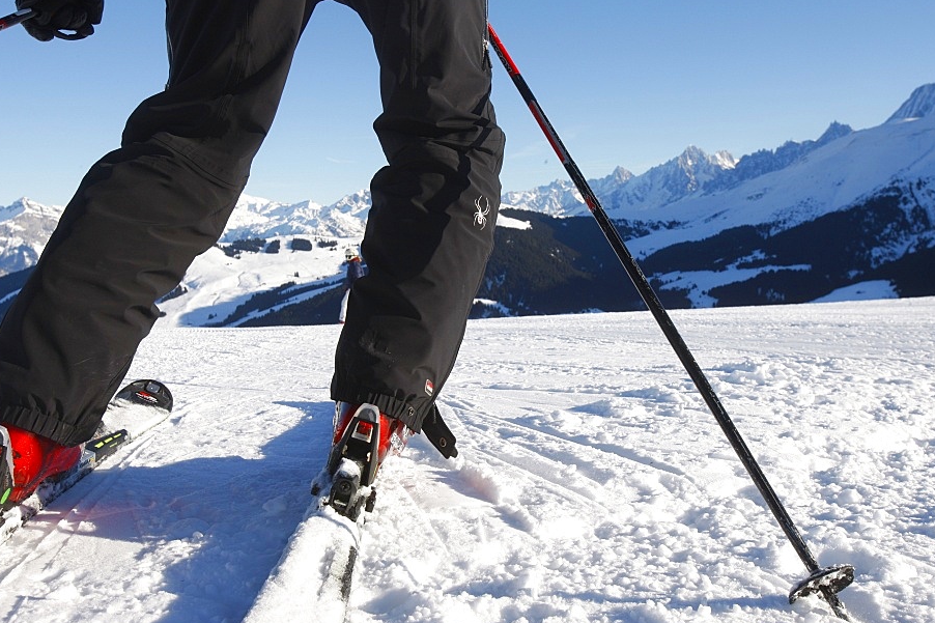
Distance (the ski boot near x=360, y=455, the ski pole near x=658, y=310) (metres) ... 0.490
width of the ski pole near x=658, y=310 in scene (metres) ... 0.016
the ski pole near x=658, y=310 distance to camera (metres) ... 1.189
